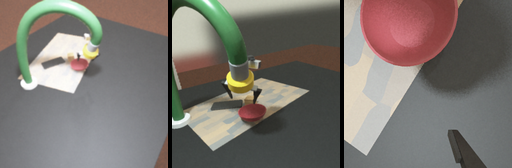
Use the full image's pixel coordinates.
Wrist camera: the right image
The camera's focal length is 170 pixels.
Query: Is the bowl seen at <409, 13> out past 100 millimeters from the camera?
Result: Yes.
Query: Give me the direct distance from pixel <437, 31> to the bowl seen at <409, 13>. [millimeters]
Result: 46 millimeters.
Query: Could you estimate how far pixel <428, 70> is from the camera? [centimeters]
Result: 23.4 centimeters.
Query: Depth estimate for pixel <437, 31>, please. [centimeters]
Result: 22.0 centimeters.
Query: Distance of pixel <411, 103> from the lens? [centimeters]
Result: 24.0 centimeters.
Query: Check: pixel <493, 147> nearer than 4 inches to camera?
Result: No.
